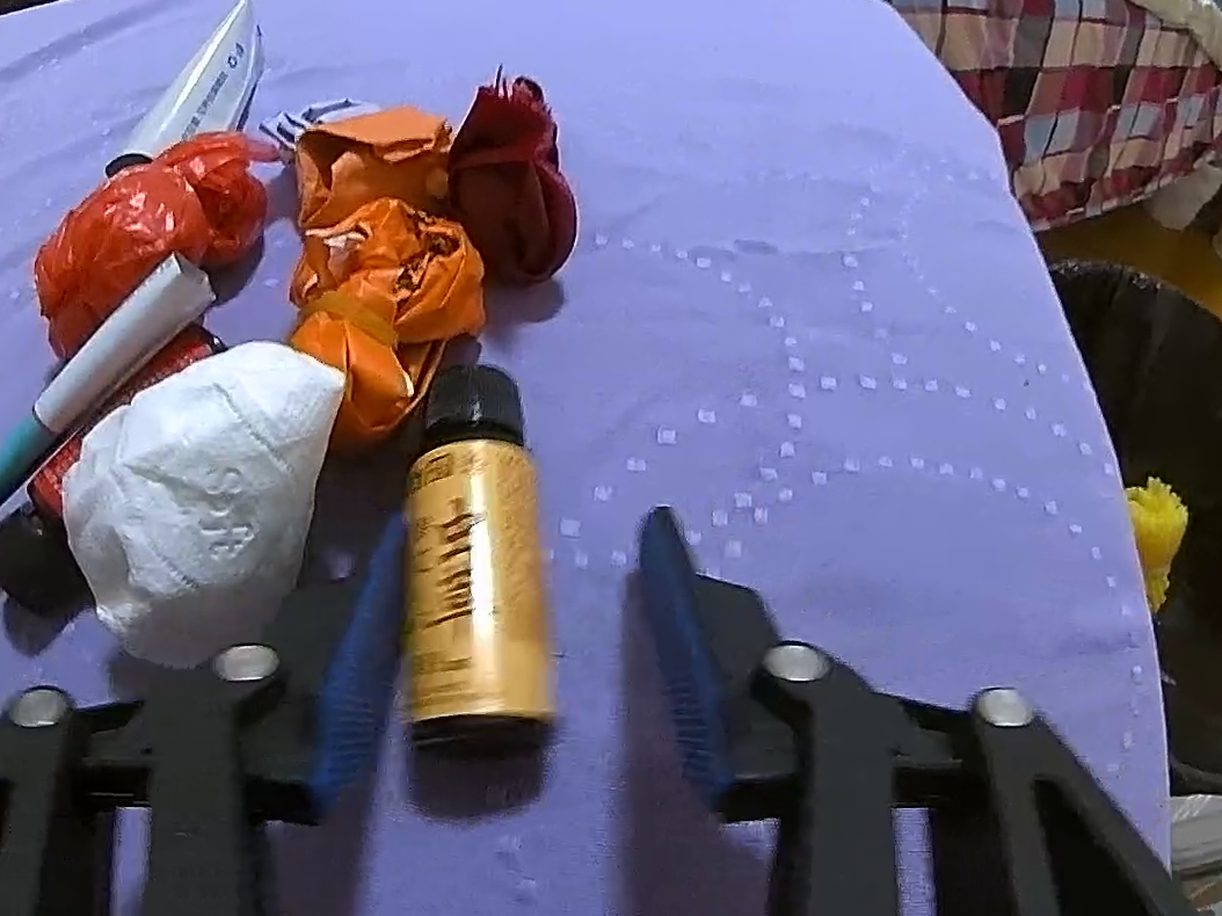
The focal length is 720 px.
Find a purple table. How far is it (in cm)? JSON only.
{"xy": [814, 254], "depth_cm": 17.9}
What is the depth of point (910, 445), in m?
0.14
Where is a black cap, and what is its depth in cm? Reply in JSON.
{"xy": [473, 400], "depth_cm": 12.5}
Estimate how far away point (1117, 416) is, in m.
0.30
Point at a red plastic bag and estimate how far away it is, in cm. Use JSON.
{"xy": [142, 242], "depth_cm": 13.9}
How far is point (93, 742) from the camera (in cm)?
6.2
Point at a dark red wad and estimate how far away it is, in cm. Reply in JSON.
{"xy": [518, 184], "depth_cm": 16.1}
